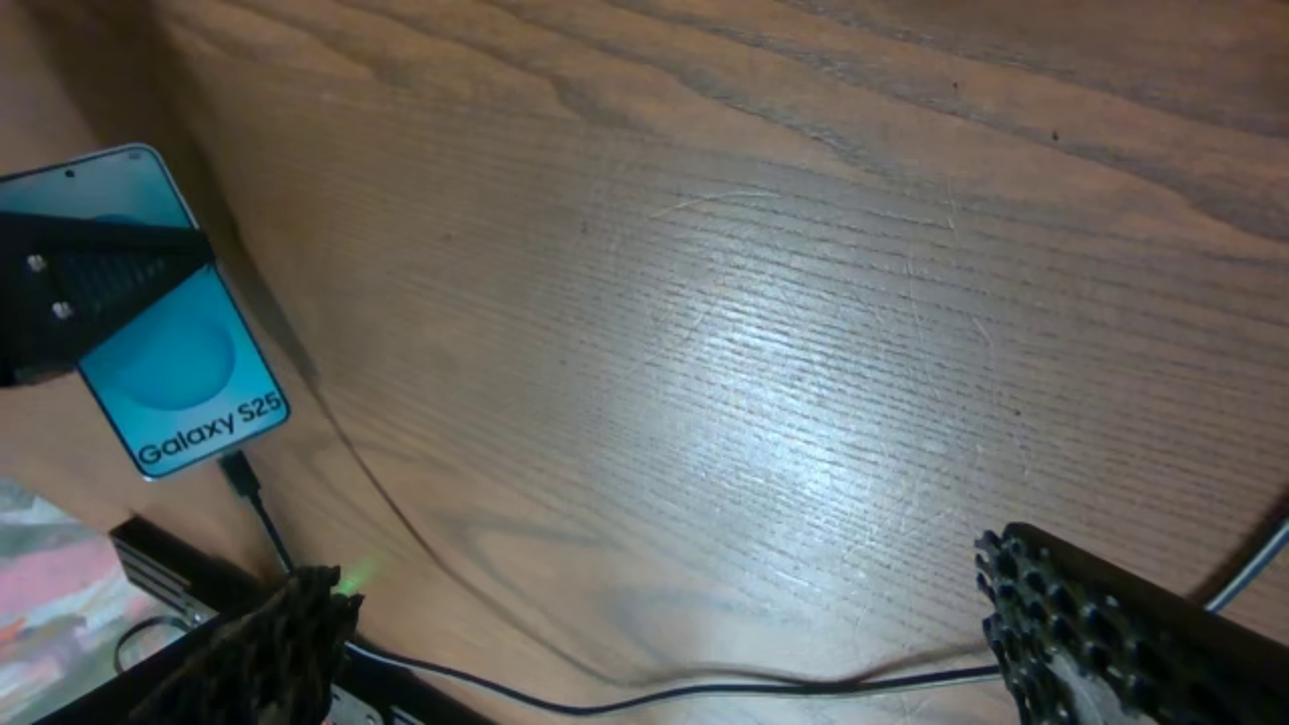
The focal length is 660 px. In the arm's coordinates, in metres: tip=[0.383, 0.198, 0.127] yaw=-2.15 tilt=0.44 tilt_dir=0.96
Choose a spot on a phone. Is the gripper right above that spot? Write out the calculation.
Phone: at (182, 381)
Going straight down, the gripper lands at: (824, 315)
Offset right in the picture ≈ -0.290 m
Offset up in the picture ≈ -0.065 m
Picture right, in the arm's axes = (cos(yaw), sin(yaw)) = (cos(-2.15), sin(-2.15)) = (-0.547, -0.837)
Picture up, in the arm's axes = (-sin(yaw), cos(yaw)) = (0.837, -0.547)
Move = offset right · picture right + offset up · picture up = -0.290 · (-0.547, -0.837) + (-0.065) · (0.837, -0.547) = (0.104, 0.278) m
Goal = tip + move = (0.383, 0.198) + (0.104, 0.278) = (0.487, 0.476) m
Length of the move = √(0.104² + 0.278²) = 0.297 m
Lined up (within 0.02 m)? 0.297 ≥ 0.02, so no
